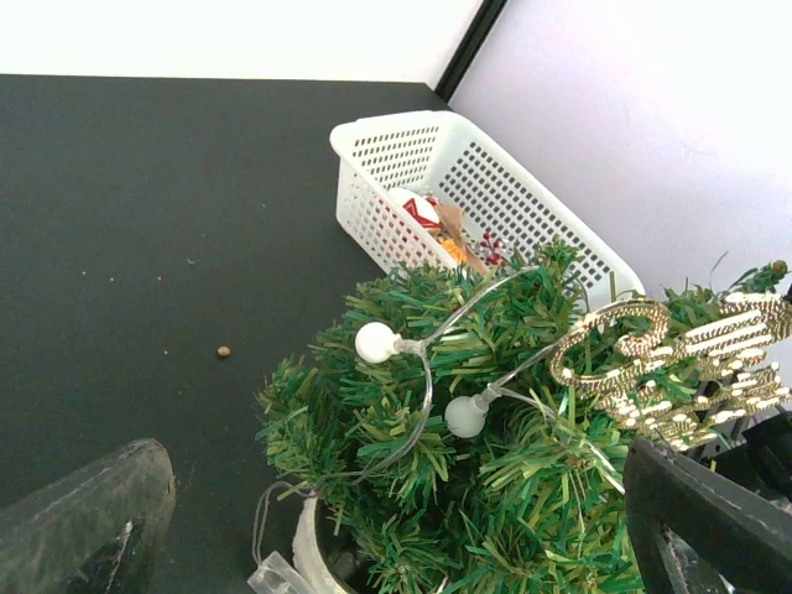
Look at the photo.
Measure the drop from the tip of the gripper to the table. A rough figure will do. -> 276 millimetres
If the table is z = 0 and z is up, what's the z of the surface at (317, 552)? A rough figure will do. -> 62 millimetres
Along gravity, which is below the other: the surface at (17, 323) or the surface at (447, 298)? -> the surface at (17, 323)
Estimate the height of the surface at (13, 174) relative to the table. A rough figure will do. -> 0 millimetres
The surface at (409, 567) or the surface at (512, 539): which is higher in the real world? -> the surface at (512, 539)
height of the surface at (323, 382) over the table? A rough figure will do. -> 174 millimetres
